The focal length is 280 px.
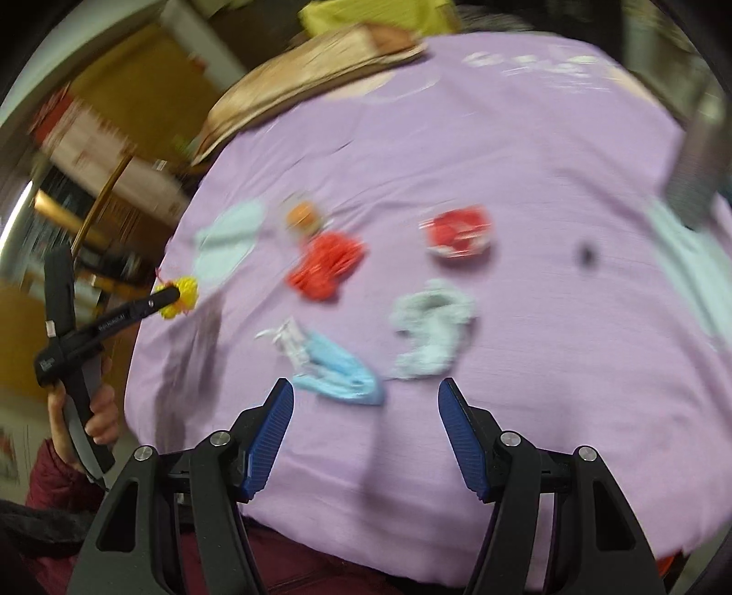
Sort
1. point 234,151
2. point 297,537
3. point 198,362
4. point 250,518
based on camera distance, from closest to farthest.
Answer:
1. point 297,537
2. point 250,518
3. point 198,362
4. point 234,151

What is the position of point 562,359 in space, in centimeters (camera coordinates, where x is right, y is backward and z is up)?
(14.2, -16.7, -3.3)

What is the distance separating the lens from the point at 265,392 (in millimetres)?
250

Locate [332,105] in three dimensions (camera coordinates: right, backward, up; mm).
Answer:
(-66, -423, 390)

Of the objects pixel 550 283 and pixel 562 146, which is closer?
pixel 550 283

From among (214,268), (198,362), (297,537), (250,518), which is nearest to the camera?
(297,537)

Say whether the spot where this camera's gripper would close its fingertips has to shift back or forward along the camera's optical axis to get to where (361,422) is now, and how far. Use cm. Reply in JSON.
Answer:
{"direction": "forward", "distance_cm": 7.8}

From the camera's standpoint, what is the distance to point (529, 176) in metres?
0.223

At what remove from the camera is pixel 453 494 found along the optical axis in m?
0.159

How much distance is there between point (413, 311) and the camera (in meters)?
0.205

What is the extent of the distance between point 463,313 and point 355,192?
0.195 metres

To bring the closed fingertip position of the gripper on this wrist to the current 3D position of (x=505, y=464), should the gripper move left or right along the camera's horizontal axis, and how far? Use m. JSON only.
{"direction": "right", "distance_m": 0.039}

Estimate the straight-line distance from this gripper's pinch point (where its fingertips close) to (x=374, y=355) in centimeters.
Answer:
9.5

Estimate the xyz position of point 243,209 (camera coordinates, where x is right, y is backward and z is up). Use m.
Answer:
(-0.190, -0.380, 0.157)

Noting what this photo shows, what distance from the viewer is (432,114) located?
0.310 metres

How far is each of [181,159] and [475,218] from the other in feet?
7.305

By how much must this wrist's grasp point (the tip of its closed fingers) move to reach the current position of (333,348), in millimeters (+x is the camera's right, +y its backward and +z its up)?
(-26, -81, 10)

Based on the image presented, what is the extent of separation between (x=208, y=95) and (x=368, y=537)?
2.801 meters

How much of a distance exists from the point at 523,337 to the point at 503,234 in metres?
0.092

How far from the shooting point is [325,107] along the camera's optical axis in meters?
0.428

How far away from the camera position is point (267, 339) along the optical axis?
0.271 meters

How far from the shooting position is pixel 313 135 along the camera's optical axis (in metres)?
0.393

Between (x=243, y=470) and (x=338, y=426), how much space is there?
15.3 cm

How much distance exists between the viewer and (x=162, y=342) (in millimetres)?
348

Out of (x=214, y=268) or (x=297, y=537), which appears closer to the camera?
(x=297, y=537)

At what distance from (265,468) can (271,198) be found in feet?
1.211

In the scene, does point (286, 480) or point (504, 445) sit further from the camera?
point (286, 480)
